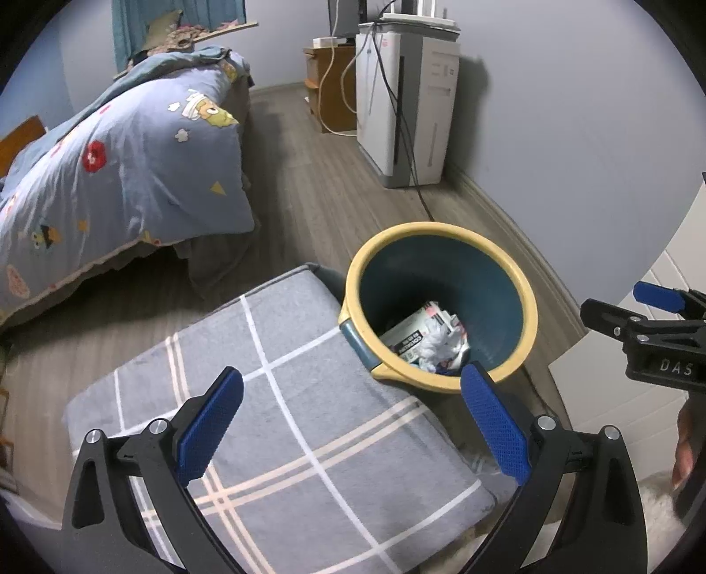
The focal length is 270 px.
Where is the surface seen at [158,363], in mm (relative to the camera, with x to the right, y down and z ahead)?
(-271, 100, 298)

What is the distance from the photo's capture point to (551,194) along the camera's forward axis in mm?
524

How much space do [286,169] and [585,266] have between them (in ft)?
3.62

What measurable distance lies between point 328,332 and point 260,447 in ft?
0.52

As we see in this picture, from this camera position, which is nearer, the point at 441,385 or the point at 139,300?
the point at 441,385

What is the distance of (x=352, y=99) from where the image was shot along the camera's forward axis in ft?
3.74

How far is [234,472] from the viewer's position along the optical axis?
0.23m

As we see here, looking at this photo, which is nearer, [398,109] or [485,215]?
[398,109]

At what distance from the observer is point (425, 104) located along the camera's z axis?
0.68 meters

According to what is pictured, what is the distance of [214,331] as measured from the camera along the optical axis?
1.084 ft

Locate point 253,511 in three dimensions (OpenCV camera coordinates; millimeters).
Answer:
(-105, 232, 202)

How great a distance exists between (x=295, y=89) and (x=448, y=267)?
277.1 centimetres

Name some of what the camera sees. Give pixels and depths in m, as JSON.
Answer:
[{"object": "grey plaid cushion", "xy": [274, 420], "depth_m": 0.267}]

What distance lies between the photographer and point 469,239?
38.7 centimetres

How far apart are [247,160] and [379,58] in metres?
0.79

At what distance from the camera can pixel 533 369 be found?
1.679 feet

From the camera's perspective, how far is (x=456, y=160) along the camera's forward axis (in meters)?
0.89

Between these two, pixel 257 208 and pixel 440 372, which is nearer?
pixel 440 372
